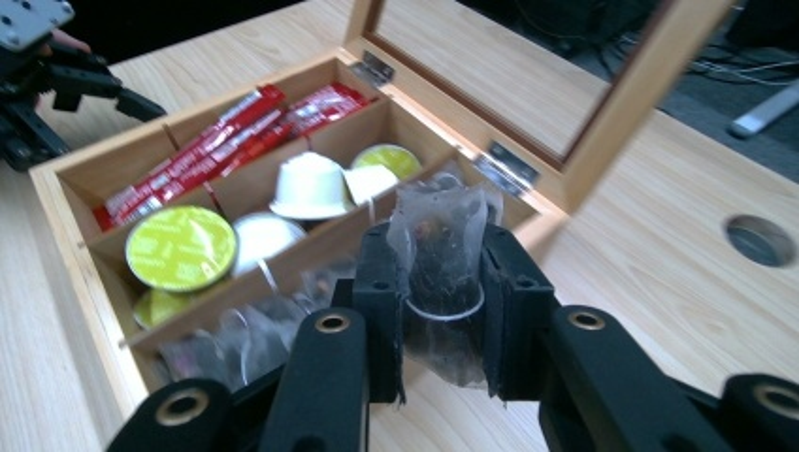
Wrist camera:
> I'm curious how wide the cup near (311,189) is.
40 mm
